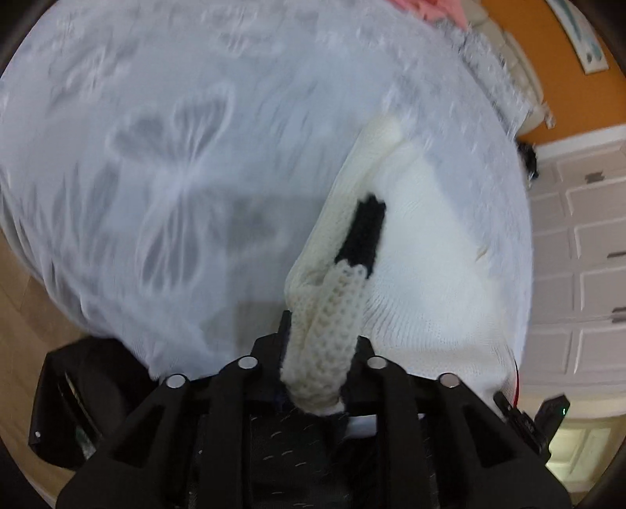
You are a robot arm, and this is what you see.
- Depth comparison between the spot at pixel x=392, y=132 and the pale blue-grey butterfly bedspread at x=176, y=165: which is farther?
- the spot at pixel x=392, y=132
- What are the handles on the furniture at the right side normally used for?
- They are normally used for pulling the doors or drawers open and shut.
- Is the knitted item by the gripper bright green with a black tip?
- No, the knitted item does have a black tip, but the rest of it is cream, not bright green.
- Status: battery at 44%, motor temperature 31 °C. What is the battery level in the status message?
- The battery level is 44%.
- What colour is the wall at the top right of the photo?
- The wall at the top right is orange.
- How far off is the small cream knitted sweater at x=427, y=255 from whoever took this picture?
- 26.1cm
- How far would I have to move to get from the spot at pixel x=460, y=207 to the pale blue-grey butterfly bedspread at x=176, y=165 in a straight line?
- 38.6cm
